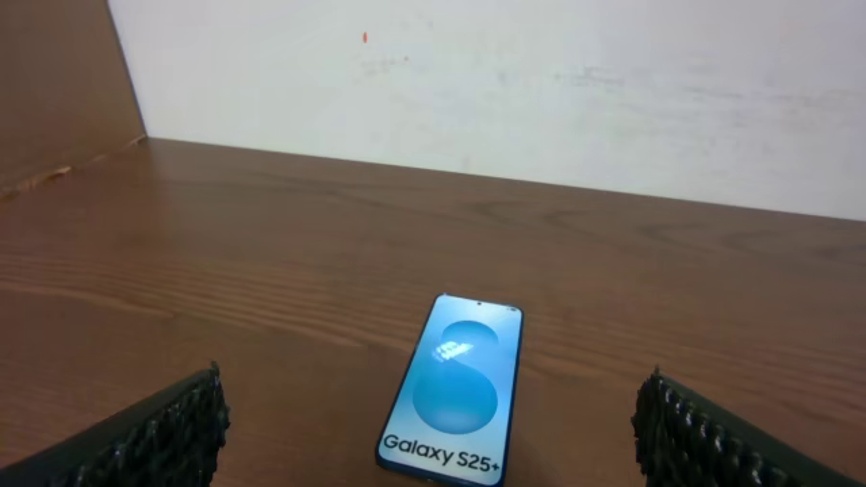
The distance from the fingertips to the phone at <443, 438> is 185 mm.
